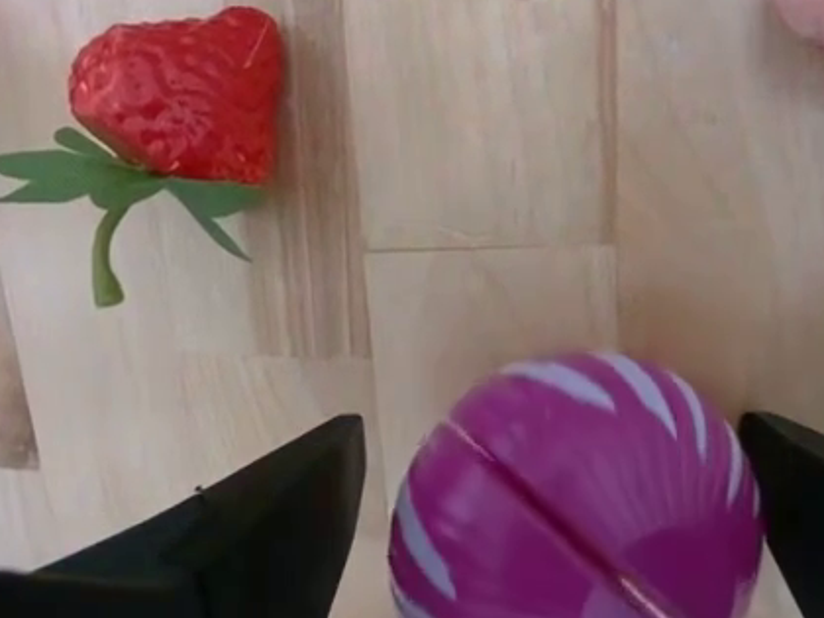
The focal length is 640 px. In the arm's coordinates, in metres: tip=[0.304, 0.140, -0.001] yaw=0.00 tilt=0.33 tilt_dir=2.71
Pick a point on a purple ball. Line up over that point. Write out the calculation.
Purple ball: pixel (579, 509)
Spot straight below the gripper: (552, 438)
Gap right in the picture ≈ 0.010 m
Gap up in the picture ≈ 0.004 m
Picture right, in the arm's axes = (cos(yaw), sin(yaw)) = (cos(0.00), sin(0.00)) = (1.000, 0.000)
Picture up, in the arm's axes = (-sin(yaw), cos(yaw)) = (0.000, 1.000)
Move = gap right × picture right + gap up × picture up = 0.010 × (1.000, 0.000) + 0.004 × (0.000, 1.000) = (0.010, 0.004) m
New position = tip + move = (0.304, 0.140) + (0.010, 0.004) = (0.314, 0.144) m
Length of the move = √(0.010² + 0.004²) = 0.011 m
Lined up before the move (within 0.02 m)? 0.011 < 0.02, so yes
